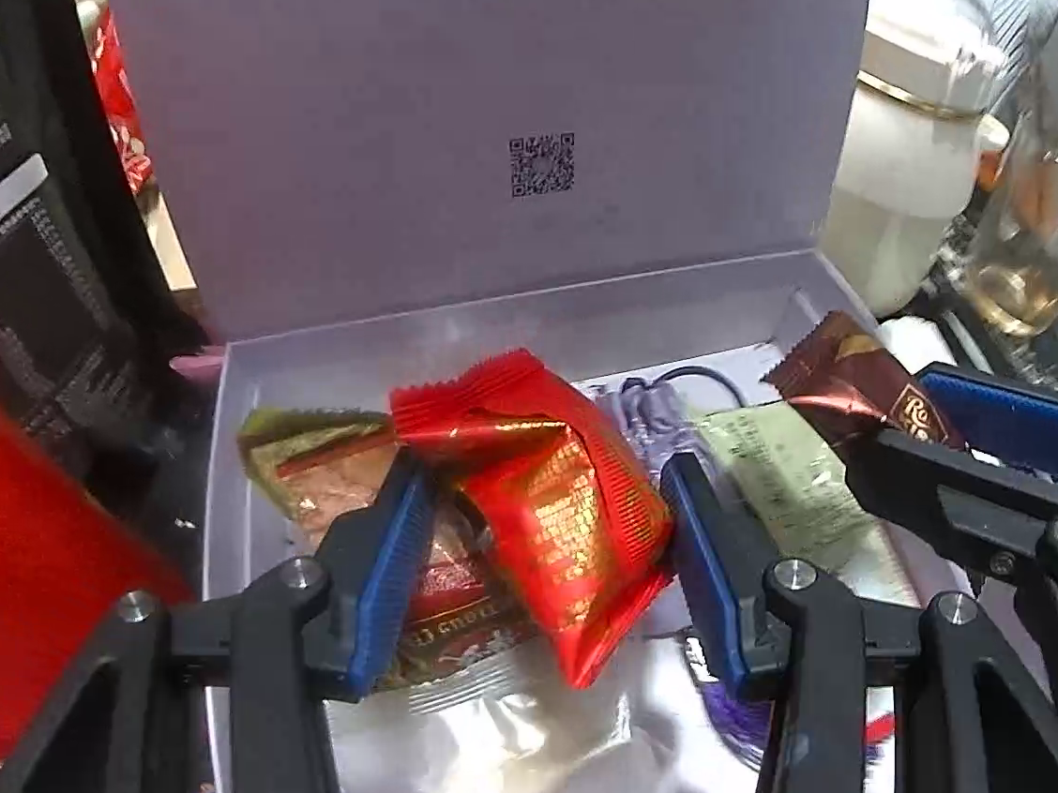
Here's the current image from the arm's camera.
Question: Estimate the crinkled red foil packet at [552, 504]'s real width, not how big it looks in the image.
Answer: ~1.2 inches.

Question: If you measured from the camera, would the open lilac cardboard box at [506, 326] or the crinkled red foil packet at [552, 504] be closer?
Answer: The crinkled red foil packet.

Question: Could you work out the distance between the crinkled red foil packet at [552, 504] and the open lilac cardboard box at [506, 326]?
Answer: ~4.1 inches.

